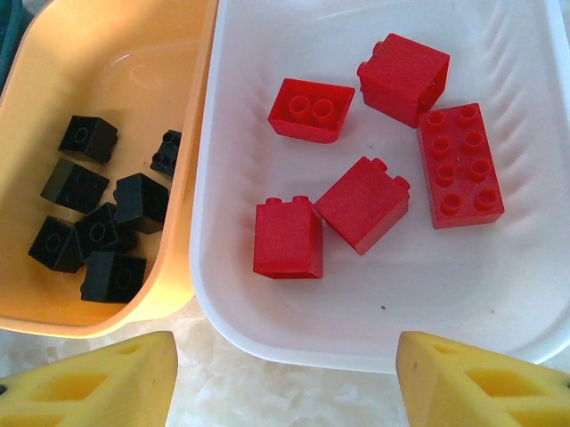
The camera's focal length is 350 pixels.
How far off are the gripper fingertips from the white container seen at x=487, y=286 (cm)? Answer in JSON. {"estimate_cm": 13.5}
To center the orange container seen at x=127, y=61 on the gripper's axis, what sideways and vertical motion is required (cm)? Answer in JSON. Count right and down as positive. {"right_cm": -13.7, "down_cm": -6.3}
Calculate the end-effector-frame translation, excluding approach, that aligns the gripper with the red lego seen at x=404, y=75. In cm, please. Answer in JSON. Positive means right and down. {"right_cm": 6.6, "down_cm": -6.0}
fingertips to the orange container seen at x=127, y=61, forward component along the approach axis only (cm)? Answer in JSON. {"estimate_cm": 26.5}
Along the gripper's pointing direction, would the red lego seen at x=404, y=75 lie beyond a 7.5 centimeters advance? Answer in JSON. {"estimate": true}
